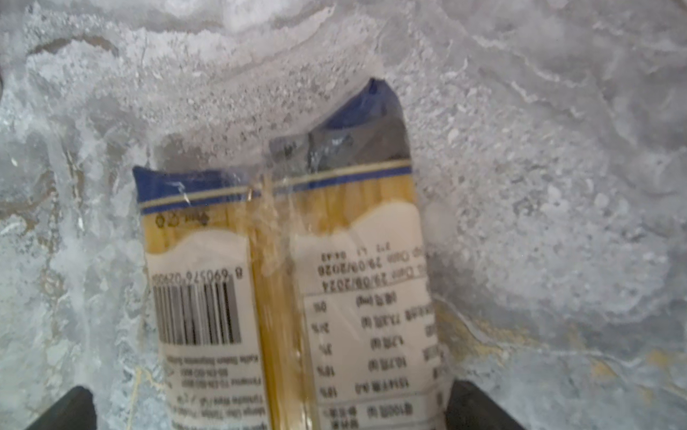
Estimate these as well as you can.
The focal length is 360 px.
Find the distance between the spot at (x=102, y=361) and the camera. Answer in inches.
About 4.8 inches from the camera.
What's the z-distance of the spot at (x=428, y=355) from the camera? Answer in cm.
Roughly 10.4 centimetres from the viewpoint.
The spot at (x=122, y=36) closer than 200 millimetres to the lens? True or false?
true
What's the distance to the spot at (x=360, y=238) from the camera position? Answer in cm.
About 10.2 centimetres.
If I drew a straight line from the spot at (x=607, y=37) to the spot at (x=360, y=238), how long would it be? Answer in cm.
9.4 centimetres
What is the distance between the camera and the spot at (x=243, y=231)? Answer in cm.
About 10.2 centimetres from the camera.
